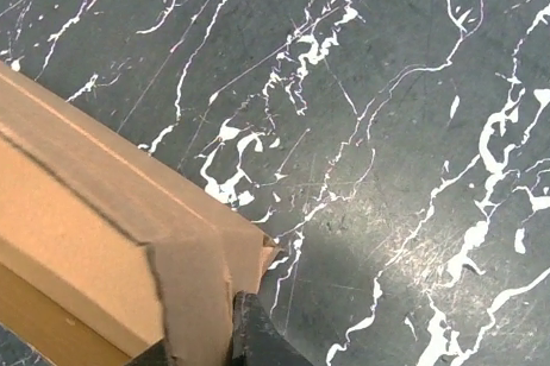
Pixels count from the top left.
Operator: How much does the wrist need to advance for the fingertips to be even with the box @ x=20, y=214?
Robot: 0.096 meters
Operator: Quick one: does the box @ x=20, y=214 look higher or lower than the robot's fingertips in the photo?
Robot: higher
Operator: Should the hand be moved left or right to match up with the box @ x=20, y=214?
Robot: left
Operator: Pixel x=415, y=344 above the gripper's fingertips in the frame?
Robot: no
